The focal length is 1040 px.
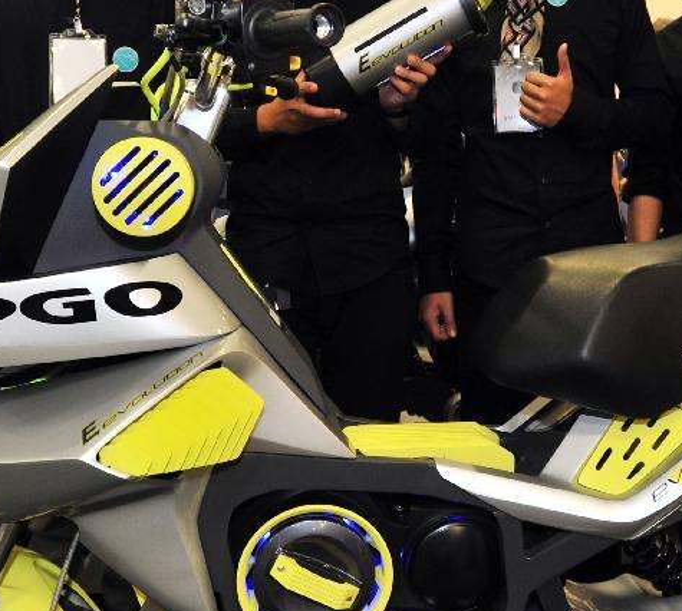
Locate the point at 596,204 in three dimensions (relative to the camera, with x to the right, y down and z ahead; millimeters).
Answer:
(522, -206, 2096)

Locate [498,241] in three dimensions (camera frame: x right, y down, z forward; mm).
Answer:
(322, -130, 2097)

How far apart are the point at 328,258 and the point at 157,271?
27.9 inches

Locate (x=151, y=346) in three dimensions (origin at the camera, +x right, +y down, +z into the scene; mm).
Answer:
(-231, 50, 1278)

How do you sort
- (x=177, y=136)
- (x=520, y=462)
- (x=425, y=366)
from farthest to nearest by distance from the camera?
1. (x=425, y=366)
2. (x=520, y=462)
3. (x=177, y=136)

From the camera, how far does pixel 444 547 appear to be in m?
1.41

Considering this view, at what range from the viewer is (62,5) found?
198 centimetres

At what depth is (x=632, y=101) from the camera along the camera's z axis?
2.08m

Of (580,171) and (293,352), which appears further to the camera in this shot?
(580,171)

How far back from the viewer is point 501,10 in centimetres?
207

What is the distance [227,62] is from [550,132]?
905 millimetres

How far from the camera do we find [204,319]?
130 cm

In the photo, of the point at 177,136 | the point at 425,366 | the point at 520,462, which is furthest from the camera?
the point at 425,366

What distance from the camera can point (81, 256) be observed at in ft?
4.19

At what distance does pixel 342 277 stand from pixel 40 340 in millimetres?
798

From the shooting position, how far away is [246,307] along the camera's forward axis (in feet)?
4.48

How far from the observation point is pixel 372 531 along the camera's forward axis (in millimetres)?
1390

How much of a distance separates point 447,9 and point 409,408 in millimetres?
2113

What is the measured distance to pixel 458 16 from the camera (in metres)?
1.31

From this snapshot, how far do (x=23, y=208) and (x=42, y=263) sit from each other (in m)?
0.07

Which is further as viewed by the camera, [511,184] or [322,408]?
[511,184]

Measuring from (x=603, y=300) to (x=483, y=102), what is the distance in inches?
34.1
